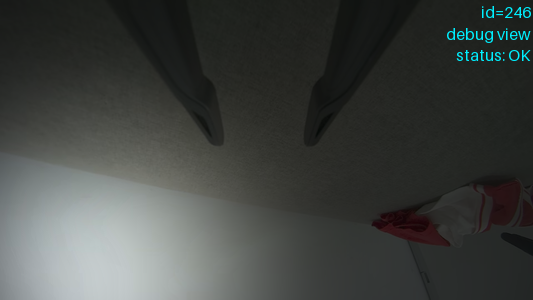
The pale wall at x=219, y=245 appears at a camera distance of 18.0 inches.
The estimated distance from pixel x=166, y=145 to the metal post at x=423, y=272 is 37.5 inches.
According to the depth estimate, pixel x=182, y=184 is 11.3 inches from the camera.
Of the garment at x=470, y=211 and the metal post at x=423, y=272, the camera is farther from the metal post.
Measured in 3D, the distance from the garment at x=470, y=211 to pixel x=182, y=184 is 18.0 inches.
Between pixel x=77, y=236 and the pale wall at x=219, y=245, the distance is 10.4 inches.
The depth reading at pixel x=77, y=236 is 13.7 inches.
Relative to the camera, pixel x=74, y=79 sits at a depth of 5.4 inches.
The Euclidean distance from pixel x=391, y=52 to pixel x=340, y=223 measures 24.9 inches.
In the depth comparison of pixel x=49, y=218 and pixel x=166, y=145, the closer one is pixel x=166, y=145.
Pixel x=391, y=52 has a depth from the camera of 4.9 inches.
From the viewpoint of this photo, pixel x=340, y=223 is 26.0 inches away.
